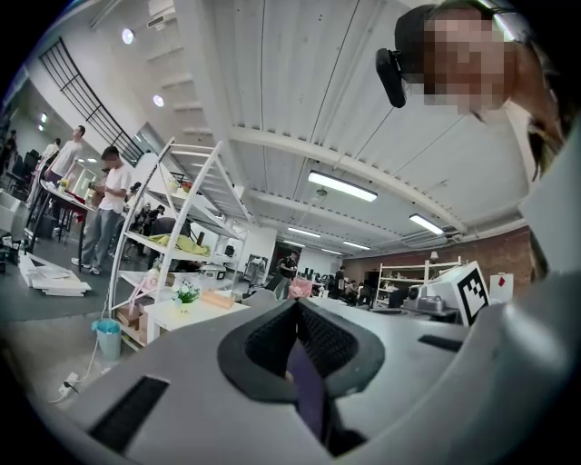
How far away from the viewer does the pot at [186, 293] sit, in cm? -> 54.3 cm
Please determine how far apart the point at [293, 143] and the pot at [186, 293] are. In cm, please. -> 206.5 cm
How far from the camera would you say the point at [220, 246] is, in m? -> 2.717 m
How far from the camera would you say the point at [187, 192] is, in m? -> 1.064 m
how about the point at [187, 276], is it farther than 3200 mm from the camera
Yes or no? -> no
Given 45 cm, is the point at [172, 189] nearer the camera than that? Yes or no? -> no
